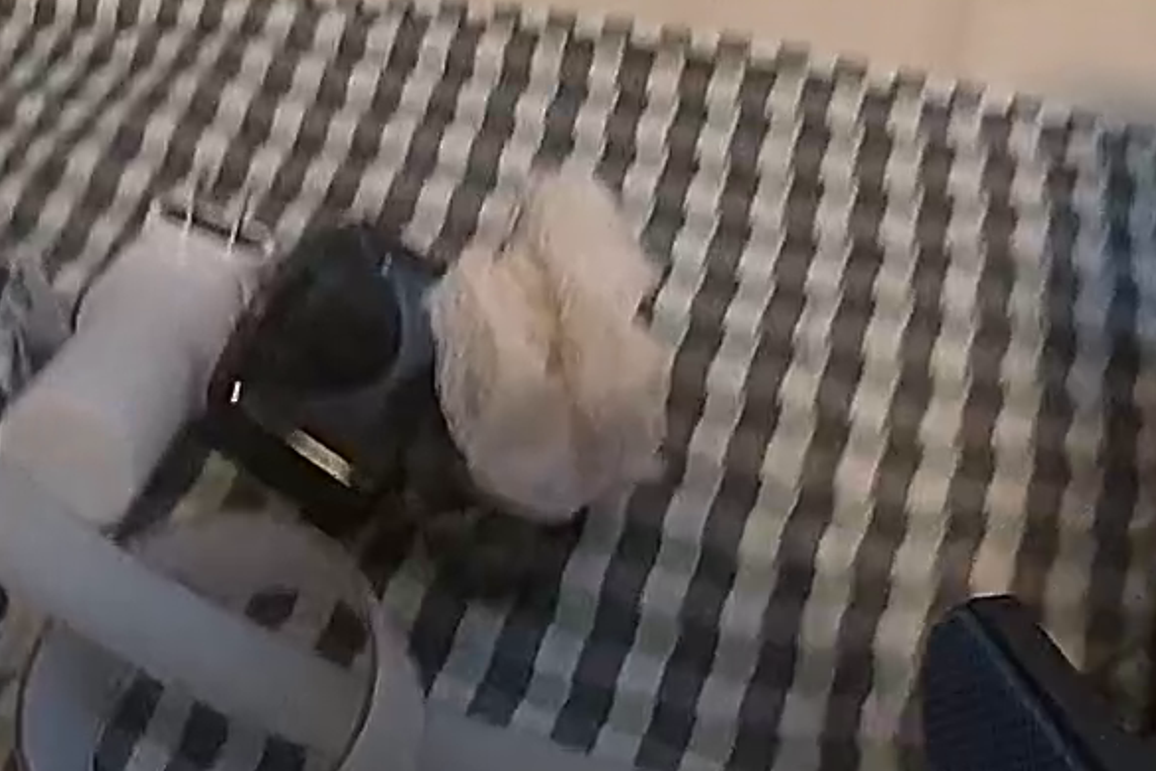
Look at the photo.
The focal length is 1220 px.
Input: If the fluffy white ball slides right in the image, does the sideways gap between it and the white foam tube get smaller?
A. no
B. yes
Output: A.
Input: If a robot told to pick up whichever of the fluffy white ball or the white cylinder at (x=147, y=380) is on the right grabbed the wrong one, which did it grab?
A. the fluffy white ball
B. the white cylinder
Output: B.
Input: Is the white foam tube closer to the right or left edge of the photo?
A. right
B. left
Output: B.
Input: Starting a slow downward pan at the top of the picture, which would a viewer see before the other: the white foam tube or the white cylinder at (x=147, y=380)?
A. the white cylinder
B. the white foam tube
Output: A.
